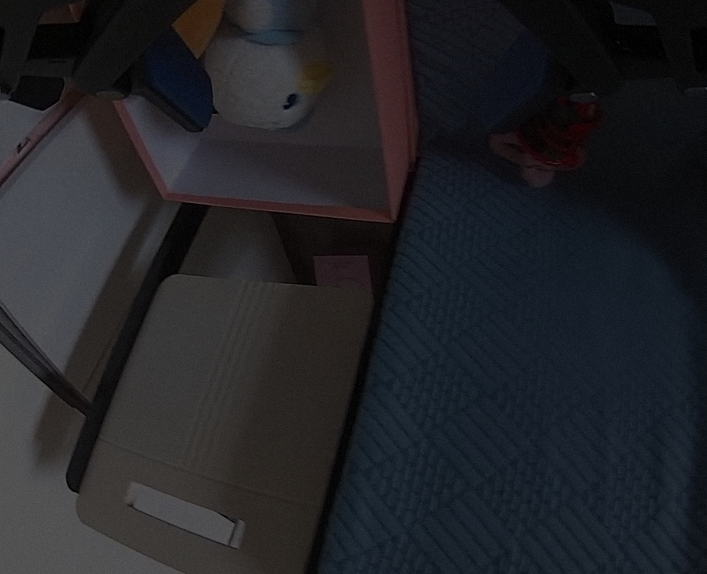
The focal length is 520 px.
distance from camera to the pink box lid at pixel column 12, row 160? 522 mm.
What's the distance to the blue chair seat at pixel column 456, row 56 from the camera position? 514 mm.
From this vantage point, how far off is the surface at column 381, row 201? 589 mm.
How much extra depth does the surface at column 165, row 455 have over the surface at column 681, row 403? 123 mm.
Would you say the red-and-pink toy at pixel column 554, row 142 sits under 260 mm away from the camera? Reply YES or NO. NO.
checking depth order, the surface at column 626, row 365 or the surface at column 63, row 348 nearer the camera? The surface at column 626, row 365.
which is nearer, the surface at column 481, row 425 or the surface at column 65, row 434 The surface at column 481, row 425.
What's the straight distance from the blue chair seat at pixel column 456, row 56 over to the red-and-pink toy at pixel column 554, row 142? 141 mm.
